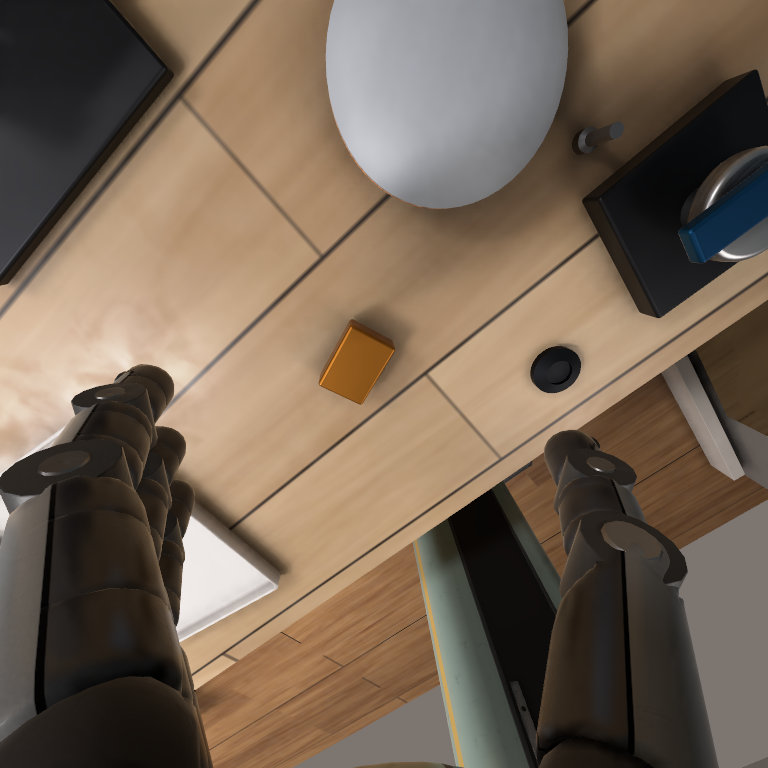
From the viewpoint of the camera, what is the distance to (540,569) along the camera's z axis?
0.60 metres

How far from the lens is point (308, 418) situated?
255mm

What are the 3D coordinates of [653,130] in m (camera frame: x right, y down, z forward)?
(0.150, -0.141, 0.200)

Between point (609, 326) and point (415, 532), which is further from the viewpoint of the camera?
point (415, 532)

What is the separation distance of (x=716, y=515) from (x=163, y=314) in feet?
6.51

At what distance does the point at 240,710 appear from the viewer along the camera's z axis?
170.3cm

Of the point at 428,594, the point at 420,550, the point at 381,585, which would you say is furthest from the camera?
the point at 381,585

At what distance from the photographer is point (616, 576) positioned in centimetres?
7.3

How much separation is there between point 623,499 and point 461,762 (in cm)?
51.4

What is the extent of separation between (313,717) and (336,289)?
7.685ft

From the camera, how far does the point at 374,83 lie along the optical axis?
15.4 centimetres

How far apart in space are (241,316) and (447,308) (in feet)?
0.42

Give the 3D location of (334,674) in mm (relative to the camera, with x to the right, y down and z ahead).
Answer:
(-228, 1338, 1649)

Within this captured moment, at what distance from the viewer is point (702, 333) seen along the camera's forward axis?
254 millimetres

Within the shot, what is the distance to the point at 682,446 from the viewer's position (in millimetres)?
1271

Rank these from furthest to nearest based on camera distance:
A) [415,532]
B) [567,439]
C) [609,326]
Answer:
[415,532] > [609,326] > [567,439]

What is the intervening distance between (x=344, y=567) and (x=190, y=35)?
36.4 centimetres

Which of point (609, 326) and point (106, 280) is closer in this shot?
point (106, 280)

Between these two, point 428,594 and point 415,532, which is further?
point 428,594

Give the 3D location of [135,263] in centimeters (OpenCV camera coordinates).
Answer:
(-14.2, -6.9, 20.5)

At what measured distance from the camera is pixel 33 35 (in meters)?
0.16

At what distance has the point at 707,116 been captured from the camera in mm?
183

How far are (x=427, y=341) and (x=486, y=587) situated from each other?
49.0 centimetres
